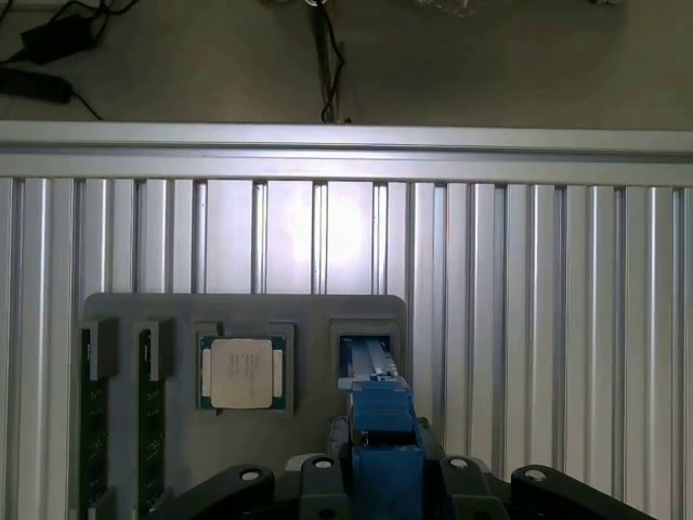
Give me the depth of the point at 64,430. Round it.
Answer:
The camera is 11 inches from the point at 64,430.
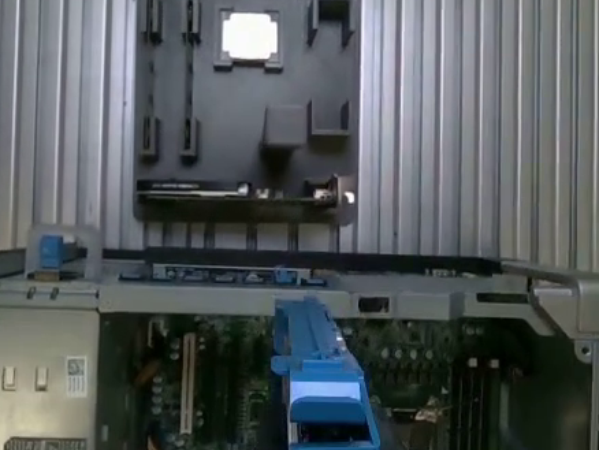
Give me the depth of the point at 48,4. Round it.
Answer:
The camera is 19 inches from the point at 48,4.
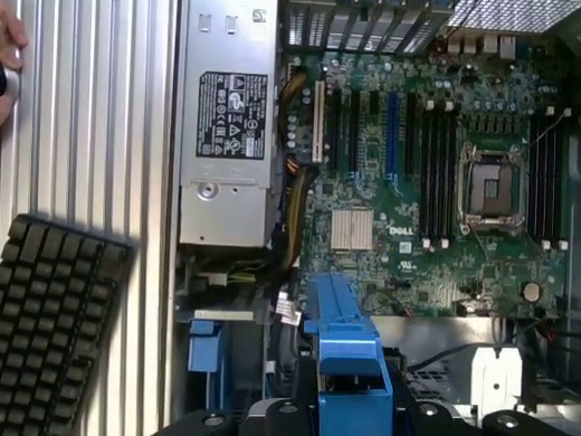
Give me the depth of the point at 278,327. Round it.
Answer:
The camera is 19 inches from the point at 278,327.
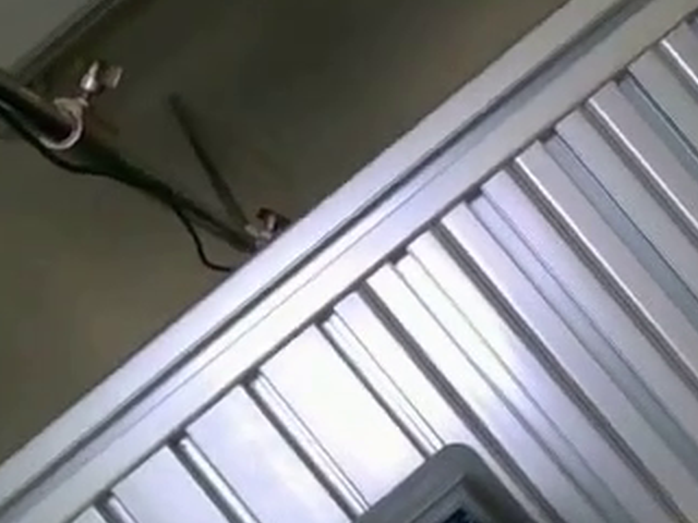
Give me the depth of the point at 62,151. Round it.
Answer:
The camera is 19 inches from the point at 62,151.
